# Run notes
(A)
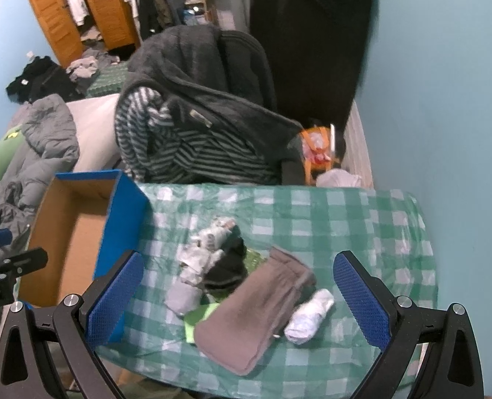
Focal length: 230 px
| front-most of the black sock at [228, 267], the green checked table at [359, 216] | the black sock |
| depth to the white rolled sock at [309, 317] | 28 centimeters |
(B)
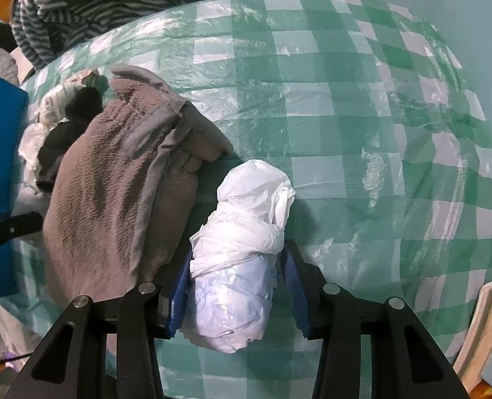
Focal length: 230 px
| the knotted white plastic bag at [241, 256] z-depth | 9 centimeters |
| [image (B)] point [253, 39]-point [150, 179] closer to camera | point [150, 179] |
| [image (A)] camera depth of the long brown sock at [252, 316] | 30 centimeters |
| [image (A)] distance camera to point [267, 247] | 39 centimeters |
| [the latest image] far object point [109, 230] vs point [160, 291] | point [109, 230] |
